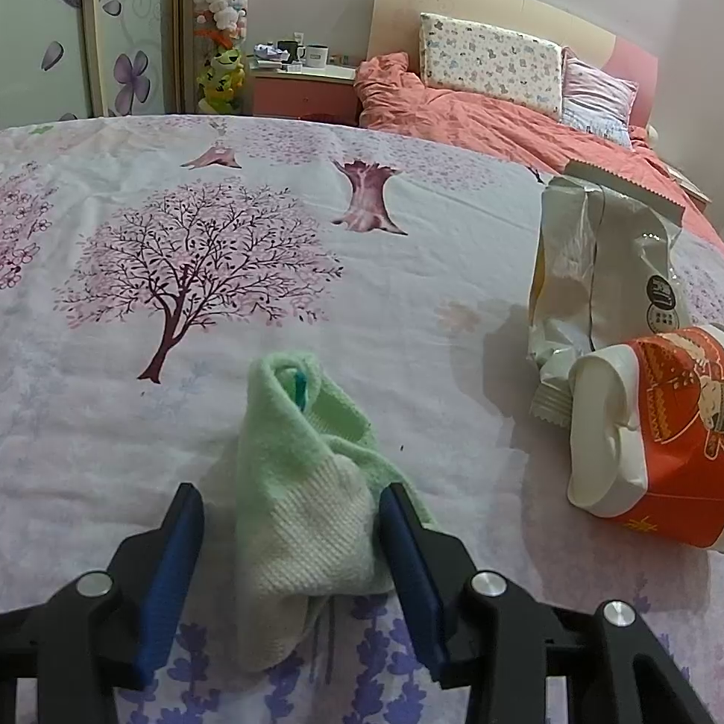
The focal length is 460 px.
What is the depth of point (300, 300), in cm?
18.5
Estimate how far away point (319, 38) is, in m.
1.59
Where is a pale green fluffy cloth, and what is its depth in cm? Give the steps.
Position in the image: (314, 474)
Endpoints: (236, 511), (375, 512)
Span in the image = sqrt((375 - 236)^2 + (512 - 511)^2) = 139 px
Real span: about 3.4 cm
Distance from the camera = focal length * real span / span in the image = 460 * 3.4 / 139 = 11.3 cm
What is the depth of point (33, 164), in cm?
26.8
